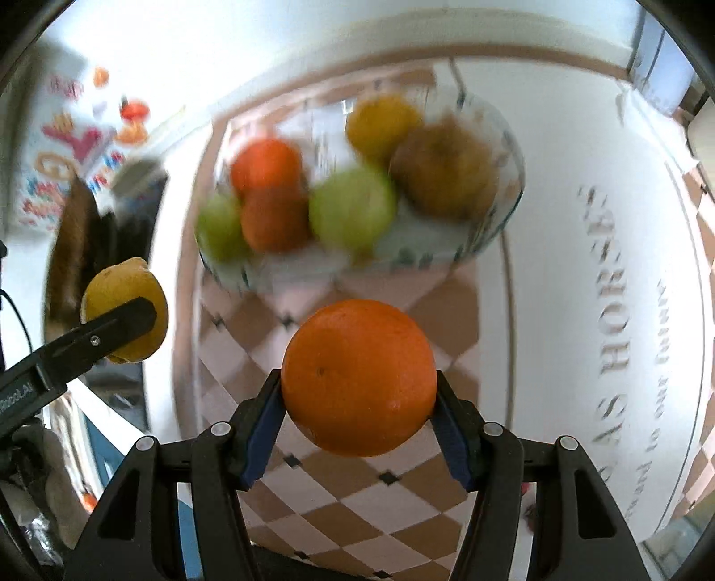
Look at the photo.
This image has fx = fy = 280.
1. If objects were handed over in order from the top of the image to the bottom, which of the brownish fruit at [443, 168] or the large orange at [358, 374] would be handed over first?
the brownish fruit
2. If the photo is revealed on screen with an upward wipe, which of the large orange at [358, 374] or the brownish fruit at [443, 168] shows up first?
the large orange
